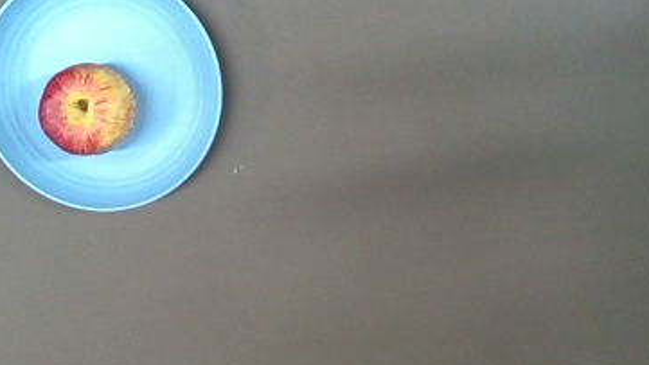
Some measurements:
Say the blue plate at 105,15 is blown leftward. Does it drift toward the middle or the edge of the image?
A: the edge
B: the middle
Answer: A: the edge
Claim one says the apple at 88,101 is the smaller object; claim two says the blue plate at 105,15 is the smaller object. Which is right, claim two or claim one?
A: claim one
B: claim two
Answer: A: claim one
